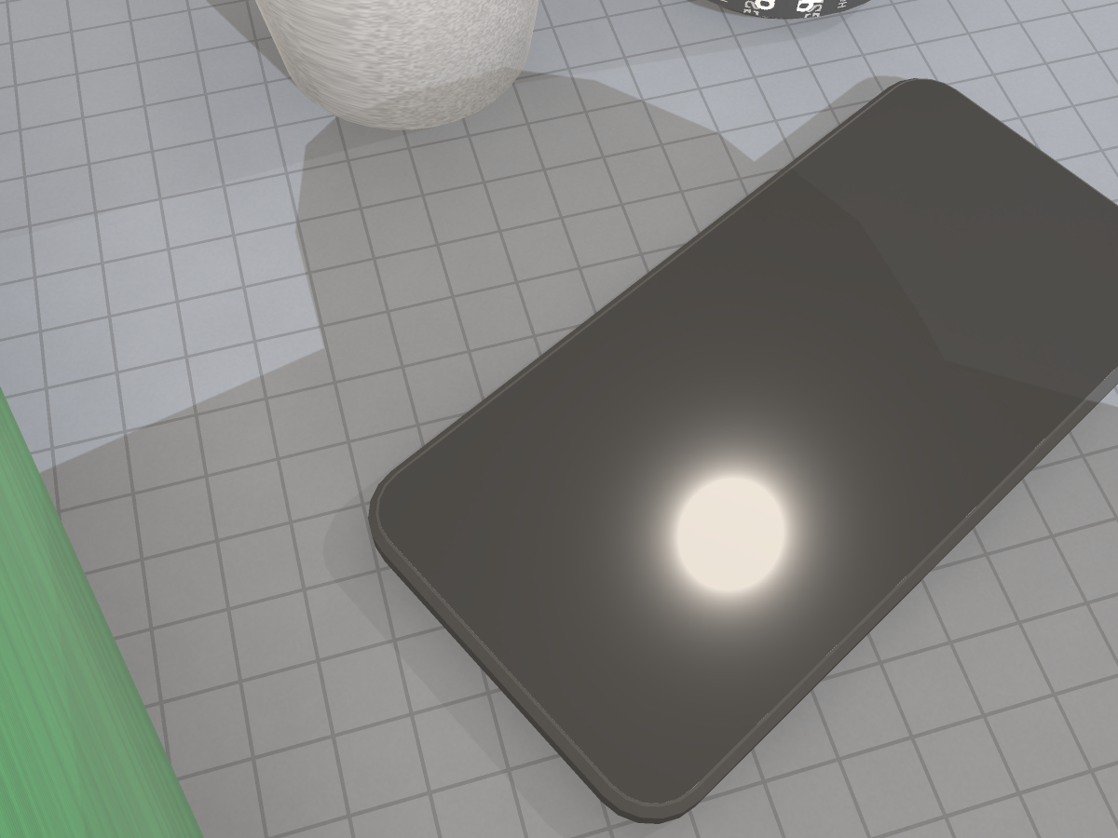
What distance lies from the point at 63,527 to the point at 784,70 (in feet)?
0.59

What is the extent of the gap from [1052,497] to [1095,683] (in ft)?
0.11

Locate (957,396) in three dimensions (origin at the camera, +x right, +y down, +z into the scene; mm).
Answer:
(73, -4, 219)

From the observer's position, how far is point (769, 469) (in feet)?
0.69

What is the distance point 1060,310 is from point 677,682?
0.11 meters

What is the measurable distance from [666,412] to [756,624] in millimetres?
42

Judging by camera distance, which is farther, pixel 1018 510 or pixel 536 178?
pixel 536 178

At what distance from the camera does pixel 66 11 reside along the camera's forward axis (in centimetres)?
27.1

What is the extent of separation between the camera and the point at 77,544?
8.27 inches

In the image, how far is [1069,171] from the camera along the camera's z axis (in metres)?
0.24

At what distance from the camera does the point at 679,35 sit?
27.1 centimetres

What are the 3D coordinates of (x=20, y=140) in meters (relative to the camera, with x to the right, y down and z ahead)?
(-0.115, -0.059, 0.253)

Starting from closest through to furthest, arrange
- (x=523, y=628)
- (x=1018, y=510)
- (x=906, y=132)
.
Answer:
1. (x=523, y=628)
2. (x=1018, y=510)
3. (x=906, y=132)

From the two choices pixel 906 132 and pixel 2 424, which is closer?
pixel 2 424

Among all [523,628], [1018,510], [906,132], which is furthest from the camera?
[906,132]

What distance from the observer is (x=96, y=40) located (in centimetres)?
26.7

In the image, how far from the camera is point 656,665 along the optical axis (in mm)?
194

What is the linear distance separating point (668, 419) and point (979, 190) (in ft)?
0.28

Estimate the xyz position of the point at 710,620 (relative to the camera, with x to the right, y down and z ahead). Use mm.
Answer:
(25, 34, 198)

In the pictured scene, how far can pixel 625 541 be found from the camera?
204 millimetres

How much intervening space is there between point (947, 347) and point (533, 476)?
3.25 inches

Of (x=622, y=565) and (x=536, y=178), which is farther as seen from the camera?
(x=536, y=178)

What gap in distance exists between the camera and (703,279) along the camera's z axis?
0.23 metres
